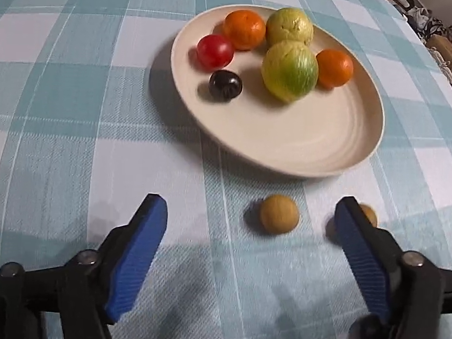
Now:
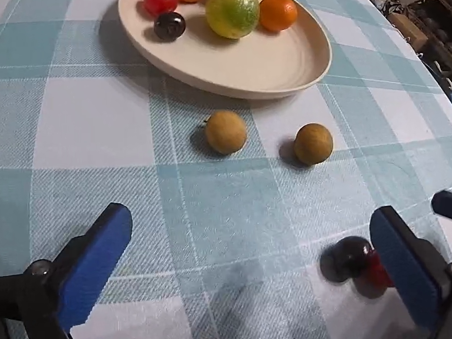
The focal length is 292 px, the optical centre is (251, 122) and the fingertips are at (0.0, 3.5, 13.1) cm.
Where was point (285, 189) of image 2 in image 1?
[327, 266]
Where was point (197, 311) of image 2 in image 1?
out of view
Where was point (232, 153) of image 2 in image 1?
[283, 233]
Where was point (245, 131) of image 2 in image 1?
[297, 214]
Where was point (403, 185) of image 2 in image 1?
[432, 252]
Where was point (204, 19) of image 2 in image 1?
[258, 73]
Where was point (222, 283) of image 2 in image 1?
out of view
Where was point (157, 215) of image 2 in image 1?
[210, 292]
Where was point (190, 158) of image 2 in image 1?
[244, 236]
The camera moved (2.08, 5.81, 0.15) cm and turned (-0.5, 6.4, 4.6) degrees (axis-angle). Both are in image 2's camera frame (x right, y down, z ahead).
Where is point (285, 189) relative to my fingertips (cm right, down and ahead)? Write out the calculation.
Match in image 1: (327, 266)
Lens distortion: too large to triangulate
Estimated depth ≈ 21.3 cm
Right of the camera ≈ 2.6 cm
Down from the camera ≈ 5.0 cm
Offset = (right, down, depth) - fingertips = (2.6, 5.0, 21.3) - (0.0, 3.5, 13.1) = (2.6, 1.5, 8.2) cm
Between the fingers? no
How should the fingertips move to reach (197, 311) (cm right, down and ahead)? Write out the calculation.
Match in image 1: out of view, so can't triangulate
Estimated depth ≈ 13.8 cm
Right of the camera ≈ -3.1 cm
Down from the camera ≈ 10.7 cm
Offset = (right, down, depth) - fingertips = (-3.1, 10.7, 13.8) - (0.0, 3.5, 13.1) = (-3.1, 7.2, 0.7) cm
Between the fingers? no
